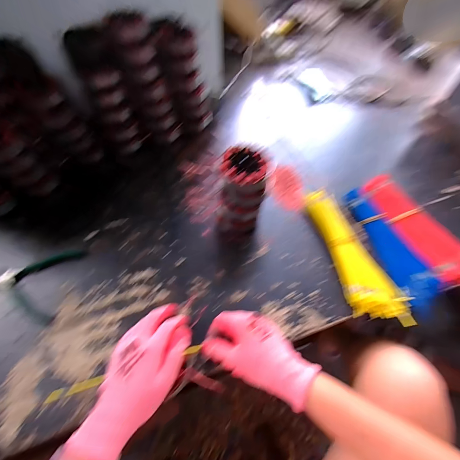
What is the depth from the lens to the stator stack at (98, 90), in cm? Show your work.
Edges: (76, 27), (133, 153)
Physical span across the view ≈ 33.0 cm
Span in the image = √((133 − 76)² + (153 − 27)²) = 138 px
Focal length ≈ 240 px
Depth = focal length × physical span / span in the image = 240 × 33.0 / 138 = 57.4 cm
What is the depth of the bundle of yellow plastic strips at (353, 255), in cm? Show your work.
Edges: (307, 194), (407, 326)
Physical span across the view ≈ 30.7 cm
Span in the image = √((407 − 307)² + (326 − 194)²) = 166 px
Depth = focal length × physical span / span in the image = 240 × 30.7 / 166 = 44.4 cm
